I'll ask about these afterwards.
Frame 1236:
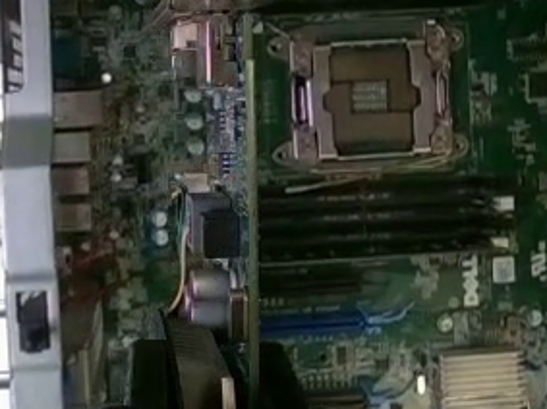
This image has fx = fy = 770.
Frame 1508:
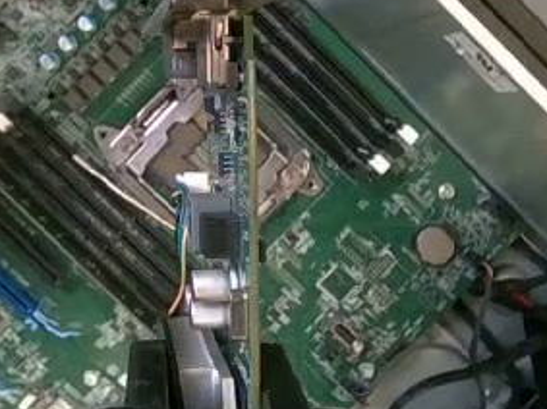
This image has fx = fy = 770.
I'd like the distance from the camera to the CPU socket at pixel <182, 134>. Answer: About 37.6cm from the camera.
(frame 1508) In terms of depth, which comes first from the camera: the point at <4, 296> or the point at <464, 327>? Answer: The point at <4, 296> is closer.
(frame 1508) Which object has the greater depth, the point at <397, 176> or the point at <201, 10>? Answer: The point at <397, 176> is further away.
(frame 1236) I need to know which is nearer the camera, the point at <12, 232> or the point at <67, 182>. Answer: The point at <12, 232> is nearer.
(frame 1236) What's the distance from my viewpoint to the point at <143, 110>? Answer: It's about 37.6cm away.
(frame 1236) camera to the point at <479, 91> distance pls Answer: 41.4cm or so.
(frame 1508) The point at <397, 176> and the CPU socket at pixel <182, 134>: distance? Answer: 11.2cm
